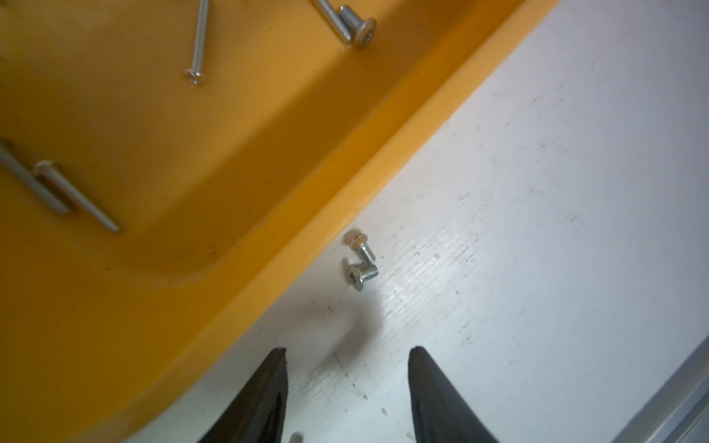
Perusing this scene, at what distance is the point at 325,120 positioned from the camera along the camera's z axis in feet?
0.360

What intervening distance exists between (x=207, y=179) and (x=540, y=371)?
18.8cm

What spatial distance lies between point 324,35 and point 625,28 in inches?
6.49

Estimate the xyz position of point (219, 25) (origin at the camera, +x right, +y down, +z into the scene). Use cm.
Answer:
(-5.5, -7.5, 10.2)

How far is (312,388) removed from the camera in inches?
4.49

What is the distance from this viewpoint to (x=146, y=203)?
0.100 m

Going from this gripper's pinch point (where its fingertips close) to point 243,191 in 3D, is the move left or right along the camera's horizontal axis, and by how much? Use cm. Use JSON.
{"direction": "left", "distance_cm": 4.6}

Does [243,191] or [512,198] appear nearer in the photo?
[243,191]

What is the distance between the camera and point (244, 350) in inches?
4.28

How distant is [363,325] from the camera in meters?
0.117

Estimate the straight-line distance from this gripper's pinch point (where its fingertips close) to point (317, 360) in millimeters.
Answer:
27

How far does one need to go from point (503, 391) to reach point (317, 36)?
7.34 inches

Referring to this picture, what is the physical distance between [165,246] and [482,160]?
148mm

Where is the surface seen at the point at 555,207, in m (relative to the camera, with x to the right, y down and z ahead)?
(0.108, -0.005, 0.131)

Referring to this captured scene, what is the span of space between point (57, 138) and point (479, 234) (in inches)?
7.23

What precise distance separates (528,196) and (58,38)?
0.696ft

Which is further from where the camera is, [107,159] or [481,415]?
[481,415]

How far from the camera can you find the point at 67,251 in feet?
0.302

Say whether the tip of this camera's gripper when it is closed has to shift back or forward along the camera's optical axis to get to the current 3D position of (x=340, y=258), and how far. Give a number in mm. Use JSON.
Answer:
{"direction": "forward", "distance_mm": 19}

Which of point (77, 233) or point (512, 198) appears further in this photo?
point (512, 198)

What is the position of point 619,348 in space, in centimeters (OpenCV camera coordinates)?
(15.2, 6.9, 14.0)

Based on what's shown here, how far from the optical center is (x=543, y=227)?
13.1cm

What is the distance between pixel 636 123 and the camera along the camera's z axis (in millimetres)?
137

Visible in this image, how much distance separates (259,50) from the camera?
0.105m

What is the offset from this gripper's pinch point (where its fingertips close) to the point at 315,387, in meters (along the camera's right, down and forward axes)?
(-0.016, 0.023, 0.019)
